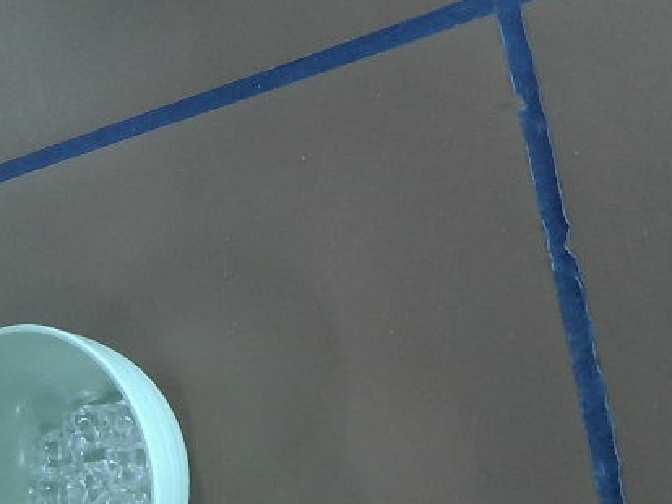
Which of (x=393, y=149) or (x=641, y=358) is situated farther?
(x=393, y=149)

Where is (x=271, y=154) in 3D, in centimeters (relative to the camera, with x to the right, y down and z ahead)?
(-2.9, -4.4, 33.9)

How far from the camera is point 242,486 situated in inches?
12.97

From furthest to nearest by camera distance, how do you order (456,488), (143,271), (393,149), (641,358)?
(143,271), (393,149), (456,488), (641,358)

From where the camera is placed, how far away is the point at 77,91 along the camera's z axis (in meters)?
0.39

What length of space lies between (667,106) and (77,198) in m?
0.28

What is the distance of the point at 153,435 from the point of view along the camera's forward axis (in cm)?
29.0

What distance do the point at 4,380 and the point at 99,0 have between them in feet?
0.64

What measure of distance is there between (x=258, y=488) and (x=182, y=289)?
9.7cm

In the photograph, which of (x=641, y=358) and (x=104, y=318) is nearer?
(x=641, y=358)

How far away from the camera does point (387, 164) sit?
1.037ft

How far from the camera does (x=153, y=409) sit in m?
0.30

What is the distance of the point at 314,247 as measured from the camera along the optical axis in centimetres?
32.6

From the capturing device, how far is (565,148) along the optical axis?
287 millimetres

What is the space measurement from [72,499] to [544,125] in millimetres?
266

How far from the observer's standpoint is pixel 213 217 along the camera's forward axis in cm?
34.9

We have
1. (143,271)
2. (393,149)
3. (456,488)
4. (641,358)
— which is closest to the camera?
(641,358)

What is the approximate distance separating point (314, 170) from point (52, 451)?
180 mm

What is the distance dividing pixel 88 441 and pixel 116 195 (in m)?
0.12

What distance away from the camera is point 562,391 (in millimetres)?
280

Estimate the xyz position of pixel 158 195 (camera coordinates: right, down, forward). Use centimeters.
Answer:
(-8.5, -2.7, 36.2)

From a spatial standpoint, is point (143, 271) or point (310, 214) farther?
point (143, 271)

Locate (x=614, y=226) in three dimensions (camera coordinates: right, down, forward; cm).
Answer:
(10.3, -1.0, 27.8)
